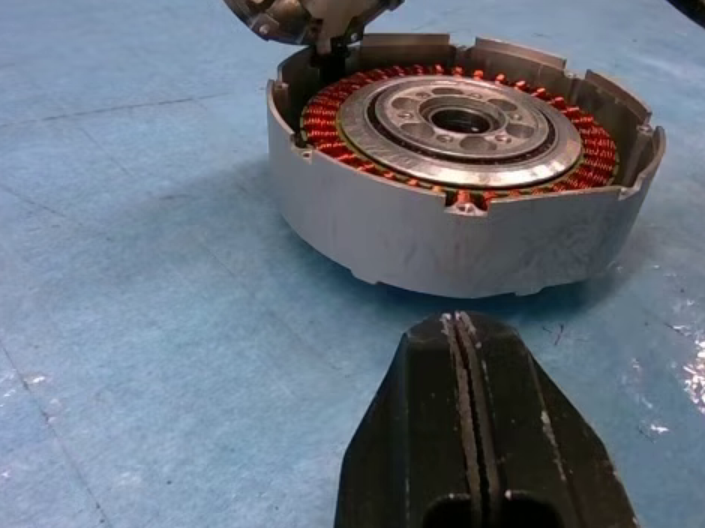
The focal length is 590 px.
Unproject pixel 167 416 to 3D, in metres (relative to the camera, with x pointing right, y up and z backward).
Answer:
(-0.033, -0.028, -0.111)

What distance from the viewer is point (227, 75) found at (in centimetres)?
21.9

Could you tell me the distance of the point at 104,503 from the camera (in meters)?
0.098

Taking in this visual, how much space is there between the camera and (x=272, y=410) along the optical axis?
113 mm

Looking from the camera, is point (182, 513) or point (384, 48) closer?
point (182, 513)

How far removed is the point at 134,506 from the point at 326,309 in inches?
2.13

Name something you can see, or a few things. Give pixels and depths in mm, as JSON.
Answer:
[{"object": "motor housing", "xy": [459, 210], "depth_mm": 112}]

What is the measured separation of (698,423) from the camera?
11.3cm

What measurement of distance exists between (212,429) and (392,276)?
0.045 meters

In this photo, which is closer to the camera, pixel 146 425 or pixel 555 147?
pixel 146 425

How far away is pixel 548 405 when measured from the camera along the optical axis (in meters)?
0.071

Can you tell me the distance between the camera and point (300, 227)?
13.2 centimetres

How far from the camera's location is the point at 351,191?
0.116 metres

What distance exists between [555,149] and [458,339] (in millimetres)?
76

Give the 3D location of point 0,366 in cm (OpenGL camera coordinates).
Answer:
(-6.6, -1.9, -11.7)

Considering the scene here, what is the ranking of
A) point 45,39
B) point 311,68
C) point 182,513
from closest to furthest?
point 182,513 < point 311,68 < point 45,39

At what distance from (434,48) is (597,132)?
5.6 cm

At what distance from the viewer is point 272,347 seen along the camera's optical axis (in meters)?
0.125
